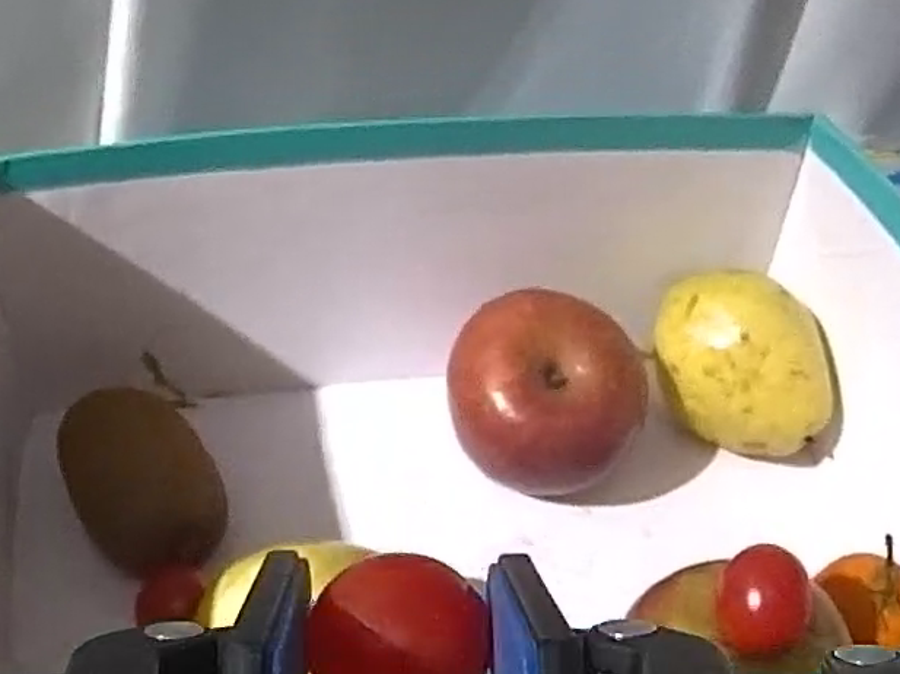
**How wide is the red apple at pixel x=546, y=385 from the gripper's point of view, in millimeters?**
64mm

**Compute the depth of the small red tomato at pixel x=765, y=590 in camera coordinates. In millimeters, please.**
245mm

